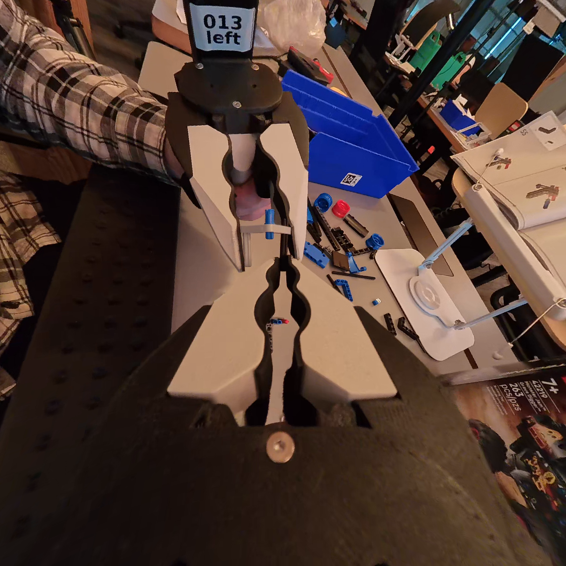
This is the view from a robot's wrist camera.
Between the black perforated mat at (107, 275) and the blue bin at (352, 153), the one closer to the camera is the black perforated mat.
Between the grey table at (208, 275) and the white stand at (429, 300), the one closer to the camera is the grey table.
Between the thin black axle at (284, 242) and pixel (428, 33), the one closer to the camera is the thin black axle at (284, 242).
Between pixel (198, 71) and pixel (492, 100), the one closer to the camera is pixel (198, 71).
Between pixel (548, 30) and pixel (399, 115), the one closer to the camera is pixel (399, 115).
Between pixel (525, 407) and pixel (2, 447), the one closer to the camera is pixel (2, 447).
